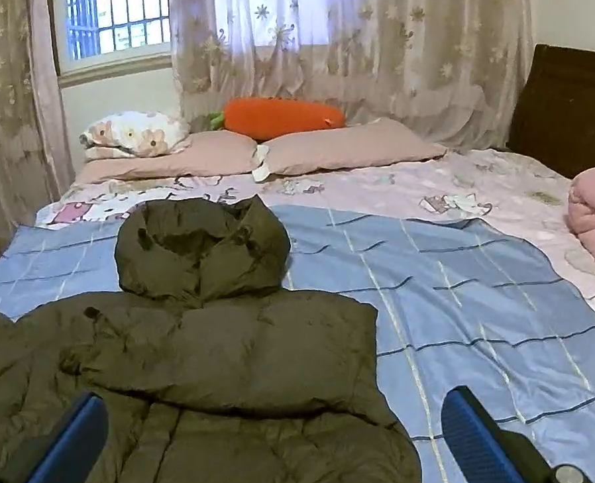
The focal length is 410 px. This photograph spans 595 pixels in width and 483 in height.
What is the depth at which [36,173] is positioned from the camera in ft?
5.155

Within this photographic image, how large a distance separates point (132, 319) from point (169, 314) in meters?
0.058

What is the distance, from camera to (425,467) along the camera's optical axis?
0.399 meters

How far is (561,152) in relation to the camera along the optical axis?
146.6cm

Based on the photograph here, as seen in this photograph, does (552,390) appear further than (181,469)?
Yes

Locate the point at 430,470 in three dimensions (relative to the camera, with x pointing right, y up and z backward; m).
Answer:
(0.156, -0.256, -0.394)

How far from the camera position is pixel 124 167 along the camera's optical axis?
1344 millimetres

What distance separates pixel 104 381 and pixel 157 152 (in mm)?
1052

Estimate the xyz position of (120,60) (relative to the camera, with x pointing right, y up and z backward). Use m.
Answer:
(-0.774, 0.826, -1.572)

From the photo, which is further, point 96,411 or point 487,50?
point 487,50

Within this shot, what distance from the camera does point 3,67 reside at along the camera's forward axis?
1.329m

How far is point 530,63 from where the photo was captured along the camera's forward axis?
166.4cm

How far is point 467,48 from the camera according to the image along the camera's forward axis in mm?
1620

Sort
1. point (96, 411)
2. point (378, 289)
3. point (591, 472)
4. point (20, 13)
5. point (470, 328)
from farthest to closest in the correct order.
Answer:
1. point (20, 13)
2. point (378, 289)
3. point (470, 328)
4. point (591, 472)
5. point (96, 411)

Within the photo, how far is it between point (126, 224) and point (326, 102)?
1.207m

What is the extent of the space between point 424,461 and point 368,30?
165.6 centimetres

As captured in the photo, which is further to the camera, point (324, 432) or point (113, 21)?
point (113, 21)

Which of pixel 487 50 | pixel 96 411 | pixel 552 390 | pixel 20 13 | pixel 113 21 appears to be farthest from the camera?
pixel 113 21

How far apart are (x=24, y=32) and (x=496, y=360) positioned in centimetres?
202.2

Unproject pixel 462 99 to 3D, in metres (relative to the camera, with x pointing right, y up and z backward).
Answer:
(0.765, 0.667, -1.701)

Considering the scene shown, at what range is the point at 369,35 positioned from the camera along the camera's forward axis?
1584 millimetres

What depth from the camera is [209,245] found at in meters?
0.753

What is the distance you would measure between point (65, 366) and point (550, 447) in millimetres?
665
